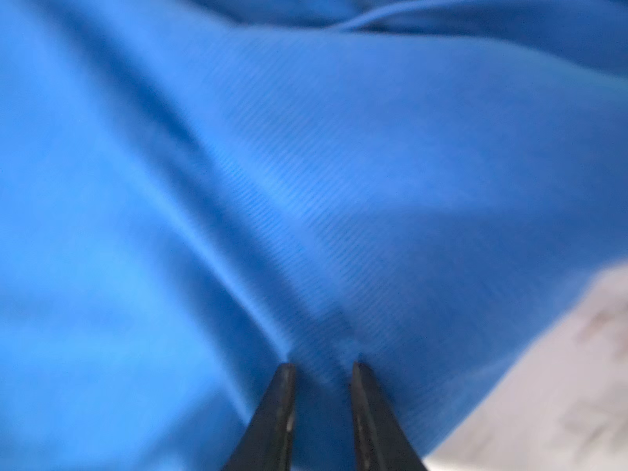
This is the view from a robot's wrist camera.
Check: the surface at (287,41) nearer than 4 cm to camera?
No
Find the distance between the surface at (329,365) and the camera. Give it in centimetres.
The surface at (329,365) sits about 9.1 cm away.
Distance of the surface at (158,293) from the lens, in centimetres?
Roughly 9.2 cm.
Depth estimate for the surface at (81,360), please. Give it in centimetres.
Roughly 10.0 cm.
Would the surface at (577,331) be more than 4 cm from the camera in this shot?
Yes
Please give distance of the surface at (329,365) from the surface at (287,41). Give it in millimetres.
95 mm
